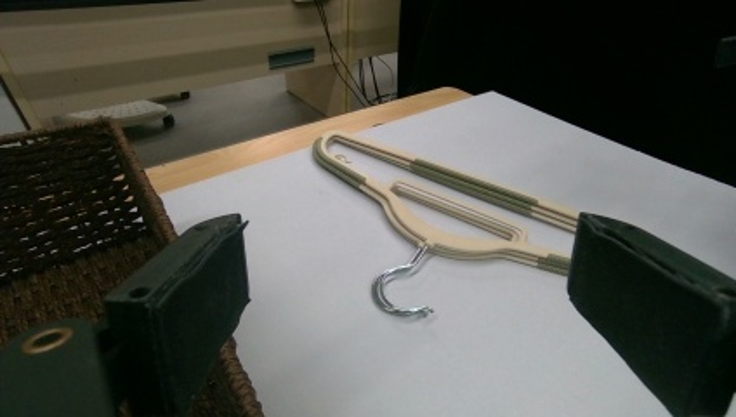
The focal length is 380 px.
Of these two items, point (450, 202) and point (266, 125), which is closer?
point (450, 202)

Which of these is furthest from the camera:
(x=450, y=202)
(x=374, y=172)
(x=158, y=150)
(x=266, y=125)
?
(x=266, y=125)

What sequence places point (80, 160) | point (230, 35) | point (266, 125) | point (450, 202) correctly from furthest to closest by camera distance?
1. point (266, 125)
2. point (230, 35)
3. point (450, 202)
4. point (80, 160)

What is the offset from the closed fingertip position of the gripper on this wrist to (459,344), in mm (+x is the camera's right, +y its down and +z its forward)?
(60, 98, 172)

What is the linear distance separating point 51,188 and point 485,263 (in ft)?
1.210

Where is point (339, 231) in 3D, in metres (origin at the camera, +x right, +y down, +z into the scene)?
(-0.027, 0.024, 0.377)

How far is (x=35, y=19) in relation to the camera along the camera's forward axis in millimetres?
1018

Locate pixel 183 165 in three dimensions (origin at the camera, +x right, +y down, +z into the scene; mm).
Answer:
(-237, -54, 485)

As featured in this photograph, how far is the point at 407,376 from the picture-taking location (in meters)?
0.263

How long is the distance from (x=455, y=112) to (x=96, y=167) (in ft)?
1.660

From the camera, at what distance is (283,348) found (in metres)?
0.274

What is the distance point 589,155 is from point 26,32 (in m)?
1.395

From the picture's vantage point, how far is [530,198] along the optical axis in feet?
1.365

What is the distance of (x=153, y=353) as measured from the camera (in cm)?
6.0

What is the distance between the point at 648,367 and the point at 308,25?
5.307 ft

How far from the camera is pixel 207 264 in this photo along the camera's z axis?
0.075 m

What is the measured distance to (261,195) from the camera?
0.417 metres

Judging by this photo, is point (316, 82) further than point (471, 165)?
Yes

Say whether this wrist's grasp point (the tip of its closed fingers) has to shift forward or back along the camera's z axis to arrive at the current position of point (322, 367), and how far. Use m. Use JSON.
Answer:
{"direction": "forward", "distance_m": 0.152}

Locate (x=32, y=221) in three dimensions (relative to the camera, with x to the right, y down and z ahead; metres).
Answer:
(-0.262, 0.011, 0.292)

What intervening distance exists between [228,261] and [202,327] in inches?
0.62

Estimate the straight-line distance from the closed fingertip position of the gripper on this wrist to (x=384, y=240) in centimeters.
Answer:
26.0

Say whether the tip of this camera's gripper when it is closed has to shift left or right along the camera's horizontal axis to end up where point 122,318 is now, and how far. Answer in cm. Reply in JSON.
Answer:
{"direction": "left", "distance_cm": 5.0}

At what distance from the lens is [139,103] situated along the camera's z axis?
166.4 centimetres

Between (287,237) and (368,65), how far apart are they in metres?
1.724

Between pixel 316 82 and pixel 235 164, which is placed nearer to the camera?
pixel 235 164

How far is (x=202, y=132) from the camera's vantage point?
5.633ft
